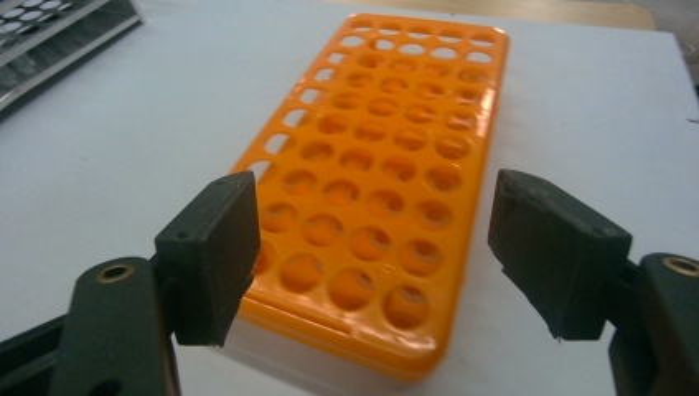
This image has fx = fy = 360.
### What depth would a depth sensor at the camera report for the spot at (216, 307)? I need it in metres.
0.072 meters.

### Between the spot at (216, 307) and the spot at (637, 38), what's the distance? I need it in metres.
0.410 meters.

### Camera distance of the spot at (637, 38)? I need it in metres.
0.318 meters.

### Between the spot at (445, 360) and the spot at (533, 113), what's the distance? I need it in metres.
0.198 meters.

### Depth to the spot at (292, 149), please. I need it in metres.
0.194 meters.

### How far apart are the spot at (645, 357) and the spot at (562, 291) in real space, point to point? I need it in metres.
0.017 meters.

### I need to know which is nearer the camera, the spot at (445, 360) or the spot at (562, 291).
The spot at (562, 291).

